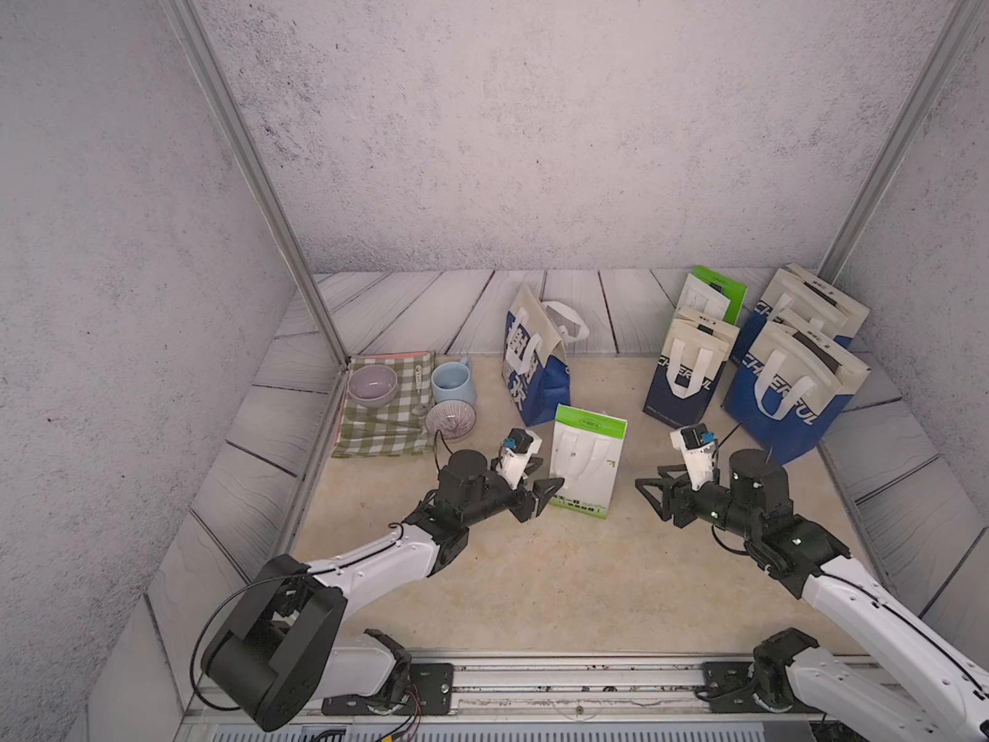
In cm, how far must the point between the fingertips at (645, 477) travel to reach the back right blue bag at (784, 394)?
38.6
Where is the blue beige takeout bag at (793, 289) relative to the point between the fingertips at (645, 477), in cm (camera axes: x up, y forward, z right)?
36.5, 23.4, 37.5
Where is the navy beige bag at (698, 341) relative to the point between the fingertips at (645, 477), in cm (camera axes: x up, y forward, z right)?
24.0, 13.4, 13.5
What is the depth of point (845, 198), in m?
0.952
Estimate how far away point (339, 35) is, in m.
0.746
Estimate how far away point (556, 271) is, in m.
1.088
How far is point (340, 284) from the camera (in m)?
1.108
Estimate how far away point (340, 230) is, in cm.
100.2
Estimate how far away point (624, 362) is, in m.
1.239
